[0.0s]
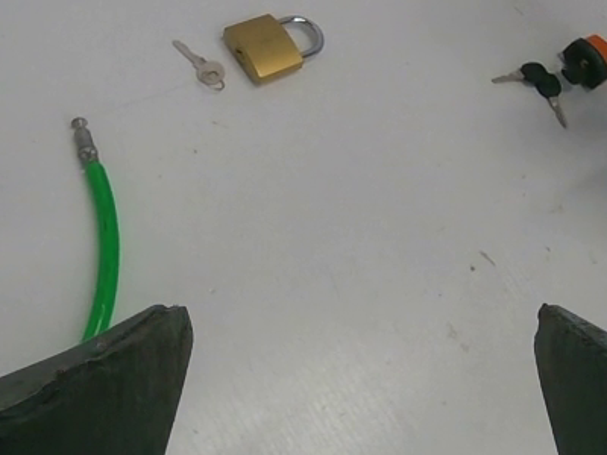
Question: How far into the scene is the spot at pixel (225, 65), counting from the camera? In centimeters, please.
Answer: 44.0 cm

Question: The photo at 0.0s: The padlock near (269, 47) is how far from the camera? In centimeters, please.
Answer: 43.6 cm

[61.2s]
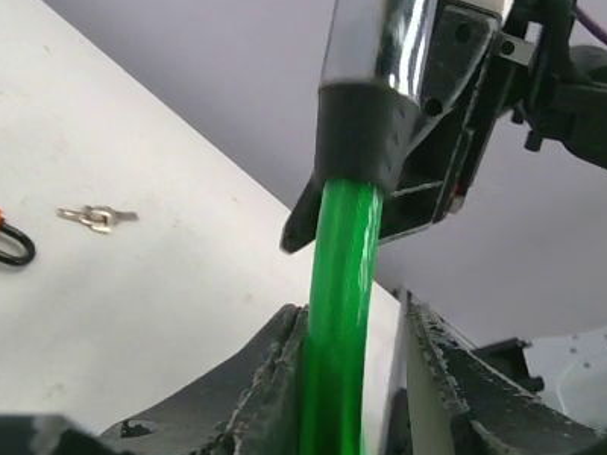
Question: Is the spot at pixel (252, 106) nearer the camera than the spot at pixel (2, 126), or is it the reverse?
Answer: The spot at pixel (2, 126)

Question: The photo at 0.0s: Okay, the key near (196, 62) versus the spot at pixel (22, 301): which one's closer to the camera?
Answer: The spot at pixel (22, 301)

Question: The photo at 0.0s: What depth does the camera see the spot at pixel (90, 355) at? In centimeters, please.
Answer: 10.8 cm

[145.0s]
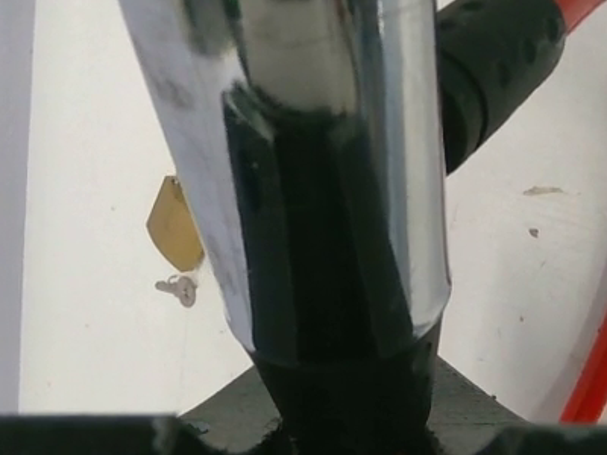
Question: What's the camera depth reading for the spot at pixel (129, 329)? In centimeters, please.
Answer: 44.4 cm

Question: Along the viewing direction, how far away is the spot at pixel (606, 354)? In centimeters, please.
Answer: 20.5 cm

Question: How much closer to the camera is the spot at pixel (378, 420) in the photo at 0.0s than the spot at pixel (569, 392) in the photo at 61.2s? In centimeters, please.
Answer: 5.5 cm

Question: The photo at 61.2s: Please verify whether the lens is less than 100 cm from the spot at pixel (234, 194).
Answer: Yes

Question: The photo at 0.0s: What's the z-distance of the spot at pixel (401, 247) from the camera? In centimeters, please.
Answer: 41.6 cm

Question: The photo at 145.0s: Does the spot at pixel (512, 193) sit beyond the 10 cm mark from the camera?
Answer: Yes

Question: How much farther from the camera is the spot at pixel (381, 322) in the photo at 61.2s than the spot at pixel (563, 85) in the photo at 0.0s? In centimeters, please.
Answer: 15.0 cm

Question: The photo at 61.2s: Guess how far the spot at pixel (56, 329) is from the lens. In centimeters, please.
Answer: 39.2 cm

